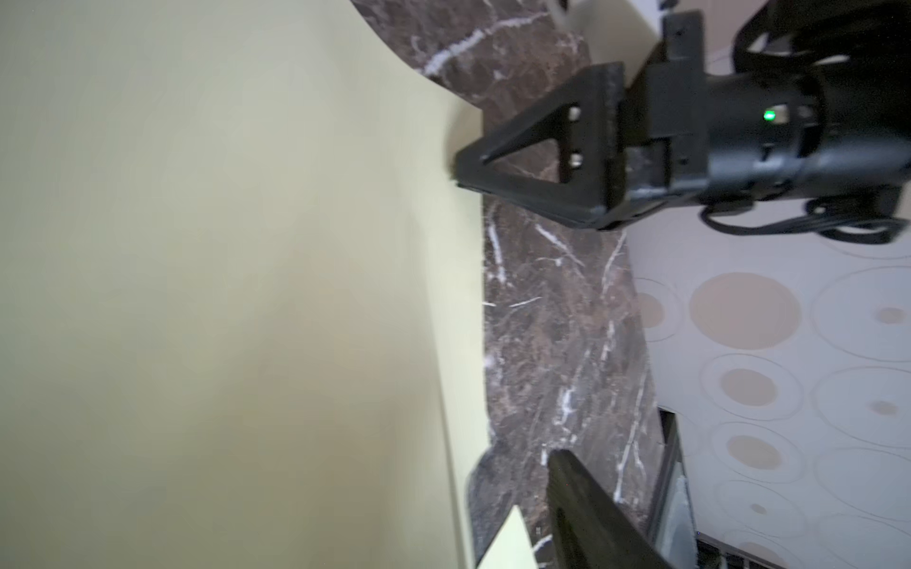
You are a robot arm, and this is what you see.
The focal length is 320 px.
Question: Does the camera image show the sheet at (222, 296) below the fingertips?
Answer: nope

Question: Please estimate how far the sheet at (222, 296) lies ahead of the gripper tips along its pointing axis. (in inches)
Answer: 1.3 in

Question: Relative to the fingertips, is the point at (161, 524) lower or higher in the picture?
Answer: lower

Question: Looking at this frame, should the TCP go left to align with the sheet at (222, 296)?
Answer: yep

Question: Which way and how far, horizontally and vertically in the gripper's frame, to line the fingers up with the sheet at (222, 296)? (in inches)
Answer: left 3.1 in; up 1.4 in

